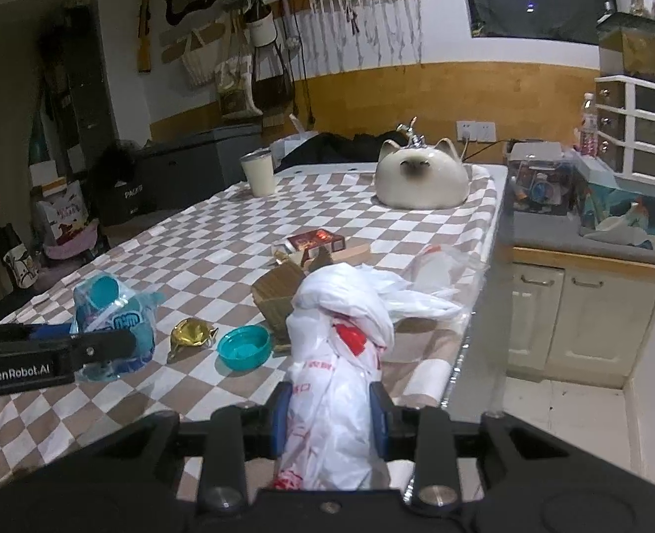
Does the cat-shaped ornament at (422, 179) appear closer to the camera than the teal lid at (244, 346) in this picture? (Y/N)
N

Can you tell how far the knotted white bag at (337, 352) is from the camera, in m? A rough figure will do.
0.14

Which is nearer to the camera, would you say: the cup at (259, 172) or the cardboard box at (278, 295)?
cardboard box

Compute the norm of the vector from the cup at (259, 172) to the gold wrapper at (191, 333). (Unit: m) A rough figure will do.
0.60

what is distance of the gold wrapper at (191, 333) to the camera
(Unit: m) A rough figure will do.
0.36

